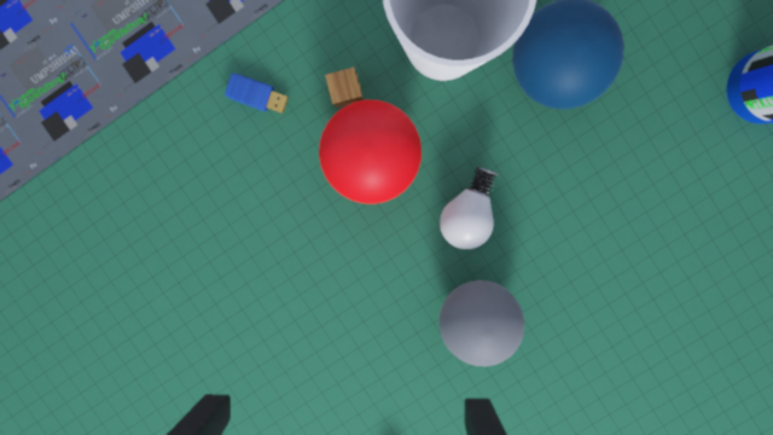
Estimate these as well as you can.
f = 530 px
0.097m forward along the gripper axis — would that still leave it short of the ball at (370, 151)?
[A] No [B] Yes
B
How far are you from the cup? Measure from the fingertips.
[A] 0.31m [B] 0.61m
A
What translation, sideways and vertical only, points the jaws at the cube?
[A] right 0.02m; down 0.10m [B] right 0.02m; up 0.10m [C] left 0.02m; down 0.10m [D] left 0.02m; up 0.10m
D
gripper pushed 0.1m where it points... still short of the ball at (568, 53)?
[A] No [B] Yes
B
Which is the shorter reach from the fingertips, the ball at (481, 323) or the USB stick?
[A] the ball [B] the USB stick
A
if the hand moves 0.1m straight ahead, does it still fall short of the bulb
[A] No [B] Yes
B
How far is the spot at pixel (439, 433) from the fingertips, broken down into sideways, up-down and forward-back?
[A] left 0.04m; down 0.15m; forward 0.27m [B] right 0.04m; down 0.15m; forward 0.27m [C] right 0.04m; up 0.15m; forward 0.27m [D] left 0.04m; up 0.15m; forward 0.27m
B
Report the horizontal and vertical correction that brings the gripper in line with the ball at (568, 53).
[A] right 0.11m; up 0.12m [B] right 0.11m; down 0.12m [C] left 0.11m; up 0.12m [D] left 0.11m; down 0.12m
A
